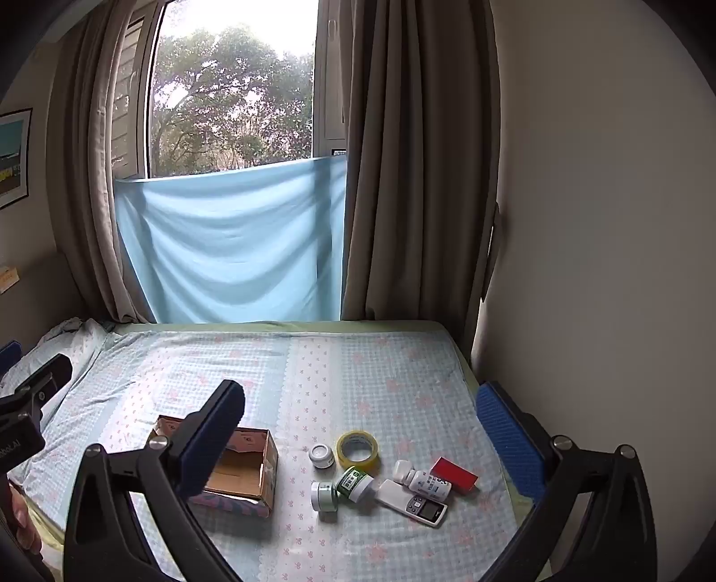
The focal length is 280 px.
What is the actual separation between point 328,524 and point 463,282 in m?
0.92

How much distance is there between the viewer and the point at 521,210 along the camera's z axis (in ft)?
2.47

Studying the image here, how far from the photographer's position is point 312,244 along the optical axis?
116.7 centimetres

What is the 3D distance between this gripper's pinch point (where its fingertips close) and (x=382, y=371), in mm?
729

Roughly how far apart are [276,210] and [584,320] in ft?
3.80

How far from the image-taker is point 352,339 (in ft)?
3.18

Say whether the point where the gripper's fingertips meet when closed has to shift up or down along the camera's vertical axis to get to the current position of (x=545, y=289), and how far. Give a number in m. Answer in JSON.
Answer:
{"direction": "up", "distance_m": 0.062}

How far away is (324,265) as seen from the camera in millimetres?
1214

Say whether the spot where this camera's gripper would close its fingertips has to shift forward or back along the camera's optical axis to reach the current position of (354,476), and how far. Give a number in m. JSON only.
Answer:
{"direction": "forward", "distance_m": 0.347}

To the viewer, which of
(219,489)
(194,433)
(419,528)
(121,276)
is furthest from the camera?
(121,276)

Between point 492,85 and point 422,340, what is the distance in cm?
100.1

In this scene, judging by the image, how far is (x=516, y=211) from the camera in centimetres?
78.0

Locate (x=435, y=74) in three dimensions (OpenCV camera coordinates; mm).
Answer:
(283, -793, 706)

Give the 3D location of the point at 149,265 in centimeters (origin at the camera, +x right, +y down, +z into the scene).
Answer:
(-108.2, -17.2, 114.0)

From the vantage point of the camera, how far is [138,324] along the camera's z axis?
40.07 inches

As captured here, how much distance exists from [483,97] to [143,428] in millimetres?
1584

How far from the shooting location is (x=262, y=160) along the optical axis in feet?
3.47

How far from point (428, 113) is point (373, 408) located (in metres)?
0.97

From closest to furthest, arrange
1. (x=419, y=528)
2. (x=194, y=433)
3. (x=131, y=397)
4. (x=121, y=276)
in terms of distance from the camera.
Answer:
1. (x=194, y=433)
2. (x=419, y=528)
3. (x=131, y=397)
4. (x=121, y=276)

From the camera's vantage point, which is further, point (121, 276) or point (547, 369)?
point (121, 276)

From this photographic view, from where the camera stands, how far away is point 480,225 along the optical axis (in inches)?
35.94

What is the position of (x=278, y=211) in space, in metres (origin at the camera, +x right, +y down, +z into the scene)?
(-0.326, -0.367, 1.094)

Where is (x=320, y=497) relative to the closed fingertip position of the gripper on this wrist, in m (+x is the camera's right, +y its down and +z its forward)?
(-0.070, 0.359, 0.309)

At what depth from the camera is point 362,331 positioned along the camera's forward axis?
1.00m

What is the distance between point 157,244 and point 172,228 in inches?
5.22

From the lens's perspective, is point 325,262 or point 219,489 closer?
point 219,489

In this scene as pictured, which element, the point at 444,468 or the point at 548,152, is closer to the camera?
the point at 444,468
